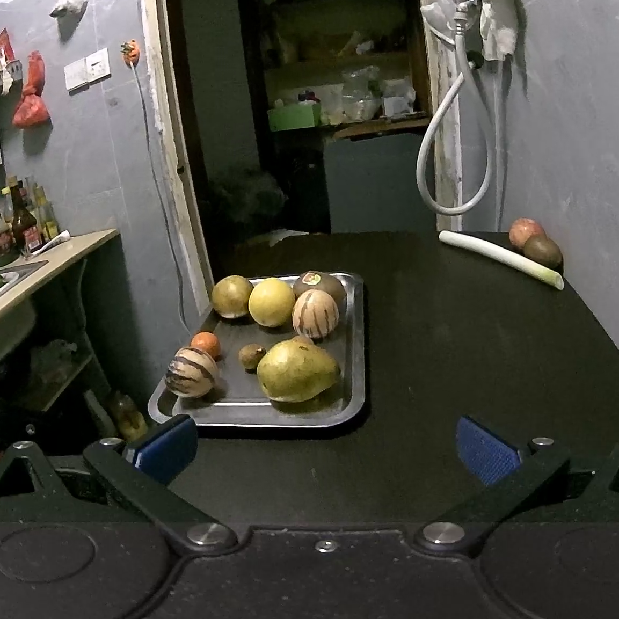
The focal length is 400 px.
### Would choosing the yellow round fruit at pixel column 271, row 302 be an error if the request was for whichever of the yellow round fruit at pixel column 271, row 302 and the white leek stalk at pixel column 502, row 258 is further right in the image?
yes

### Suppose someone mistakenly exchanged the positions of the red fruit at pixel column 525, row 231 and the green-yellow pear at pixel column 298, row 370. Would the red fruit at pixel column 525, row 231 end up on the right or left of the green-yellow pear at pixel column 298, row 370 from this camera's view?
left

### Of the yellow round fruit at pixel column 271, row 302 and the hose at pixel column 422, row 159, is the hose at pixel column 422, row 159 the one that isn't nearer the camera?
yes

### Scanning the photo from top to bottom, do you reach the red fruit at pixel column 525, row 231 after the green-yellow pear at pixel column 298, row 370?
no

### If someone blew on the white leek stalk at pixel column 502, row 258 from the side facing the middle of the photo, which way would it drift in the image, left or right?
right

